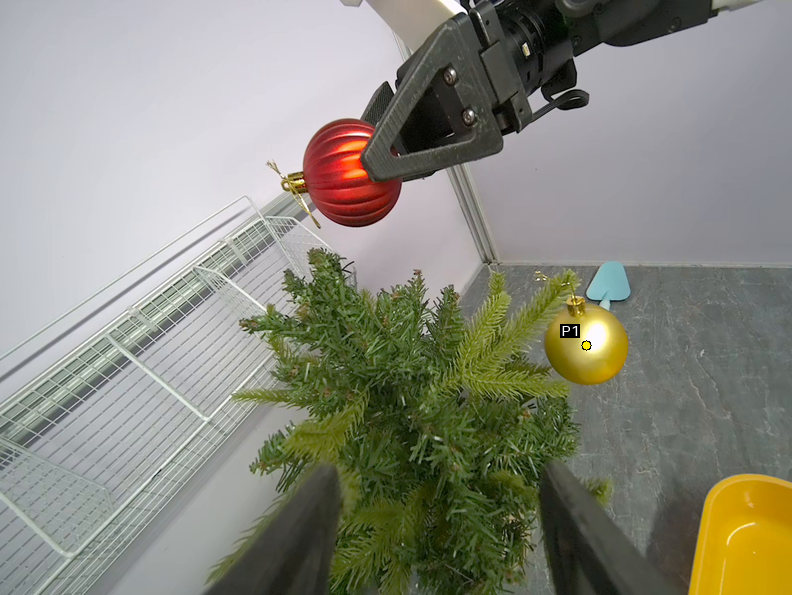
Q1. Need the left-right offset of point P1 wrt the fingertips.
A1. right: 110 millimetres

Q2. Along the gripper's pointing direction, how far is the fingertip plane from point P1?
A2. around 135 millimetres

